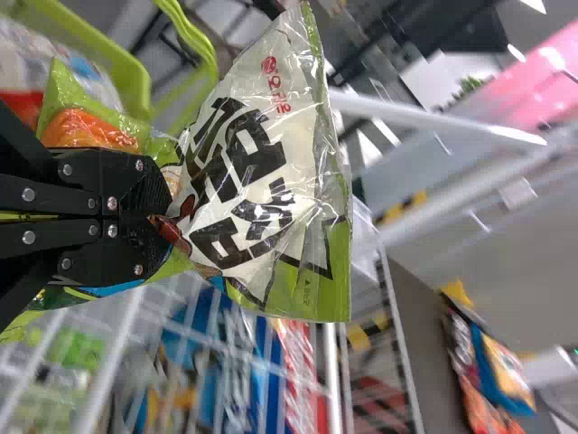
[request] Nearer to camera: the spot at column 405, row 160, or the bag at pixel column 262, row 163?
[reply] The bag at pixel column 262, row 163, it seems.
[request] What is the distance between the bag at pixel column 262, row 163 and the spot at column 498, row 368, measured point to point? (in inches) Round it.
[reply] 51 inches
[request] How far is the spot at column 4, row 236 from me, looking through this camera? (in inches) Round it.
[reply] I'd say 4 inches.
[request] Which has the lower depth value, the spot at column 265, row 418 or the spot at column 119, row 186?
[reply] Pretty sure it's the spot at column 119, row 186.
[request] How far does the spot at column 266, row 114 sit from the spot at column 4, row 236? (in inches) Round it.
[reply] Just about 4 inches.
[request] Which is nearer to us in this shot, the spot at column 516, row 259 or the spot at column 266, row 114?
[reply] The spot at column 266, row 114 is the nearer one.
